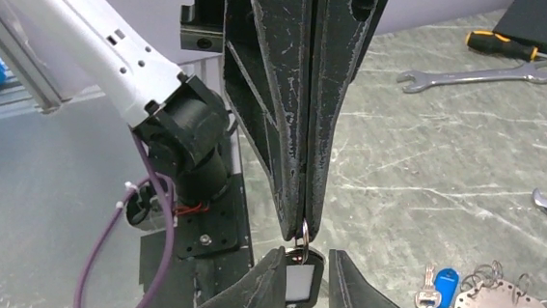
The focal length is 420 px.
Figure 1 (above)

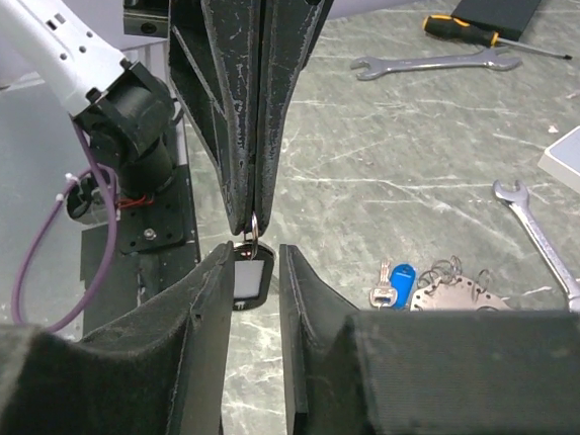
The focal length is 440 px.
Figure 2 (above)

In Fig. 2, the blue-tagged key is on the right.
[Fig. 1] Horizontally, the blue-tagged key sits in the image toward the right.
